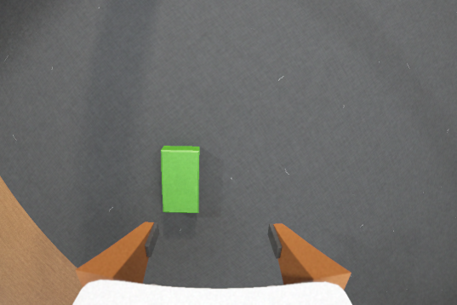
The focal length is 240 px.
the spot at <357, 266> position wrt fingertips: right 7 inches, down 5 inches, forward 4 inches
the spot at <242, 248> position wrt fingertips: right 1 inch, down 3 inches, forward 3 inches
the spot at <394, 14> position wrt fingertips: right 8 inches, up 7 inches, forward 4 inches
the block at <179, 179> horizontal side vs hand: left
